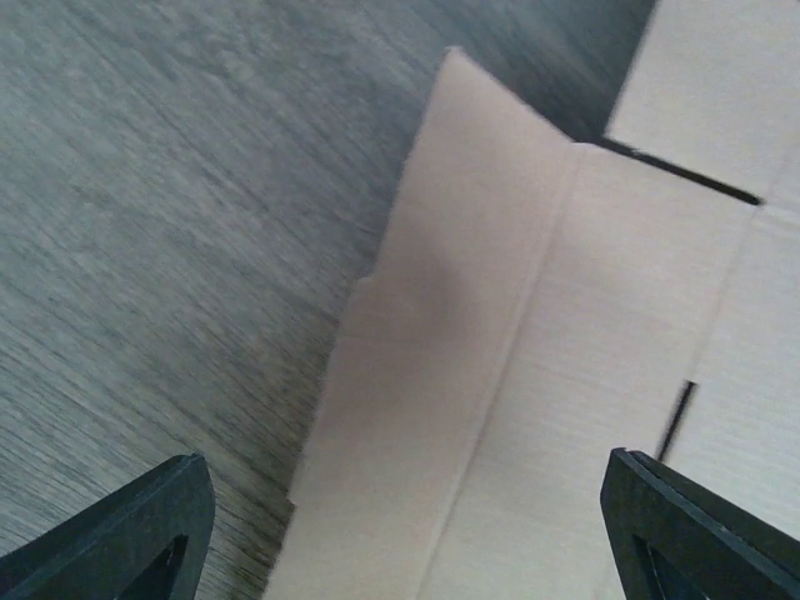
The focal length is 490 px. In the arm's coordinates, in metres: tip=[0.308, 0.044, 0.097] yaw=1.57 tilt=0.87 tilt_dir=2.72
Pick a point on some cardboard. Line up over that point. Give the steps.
Cardboard: pixel (540, 296)
Where the gripper would land: (306, 481)
Error right in the picture ≈ 0.056 m
Error up in the picture ≈ 0.053 m
Picture right, in the arm's axes = (cos(yaw), sin(yaw)) = (cos(1.57), sin(1.57)) = (0.001, 1.000)
Picture up, in the arm's axes = (-sin(yaw), cos(yaw)) = (-1.000, 0.001)
Move = error right × picture right + error up × picture up = 0.056 × (0.001, 1.000) + 0.053 × (-1.000, 0.001) = (-0.053, 0.056) m
Goal = tip + move = (0.308, 0.044) + (-0.053, 0.056) = (0.255, 0.100) m
Length of the move = √((-0.053)² + 0.056²) = 0.077 m
Lined up before the move (within 0.02 m)? 0.077 ≥ 0.02, so no
